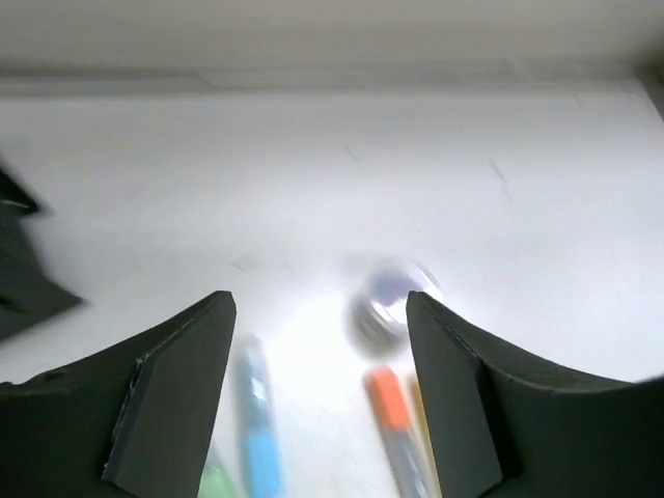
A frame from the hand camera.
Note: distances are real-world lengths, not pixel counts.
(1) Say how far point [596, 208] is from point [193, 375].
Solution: roughly 0.487 meters
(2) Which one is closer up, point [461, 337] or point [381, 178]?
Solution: point [461, 337]
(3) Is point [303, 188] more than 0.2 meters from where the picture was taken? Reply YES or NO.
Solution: YES
